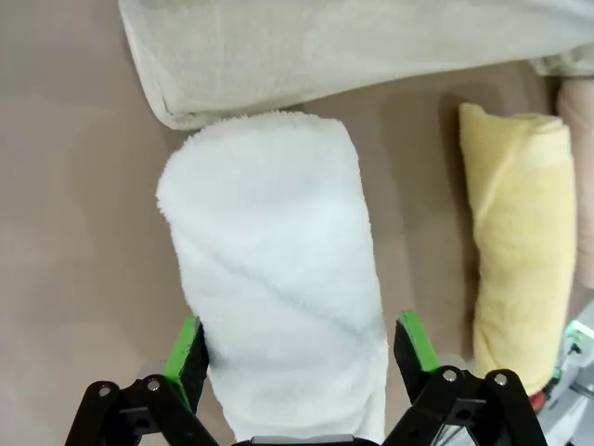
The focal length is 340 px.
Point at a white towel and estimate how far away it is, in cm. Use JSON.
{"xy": [279, 278], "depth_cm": 11.3}
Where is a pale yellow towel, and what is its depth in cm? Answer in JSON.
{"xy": [519, 251], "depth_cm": 17.8}
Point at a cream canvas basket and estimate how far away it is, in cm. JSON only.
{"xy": [353, 47], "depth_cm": 8.8}
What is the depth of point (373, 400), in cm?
14.0
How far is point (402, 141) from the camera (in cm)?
20.1
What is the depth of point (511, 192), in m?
0.17
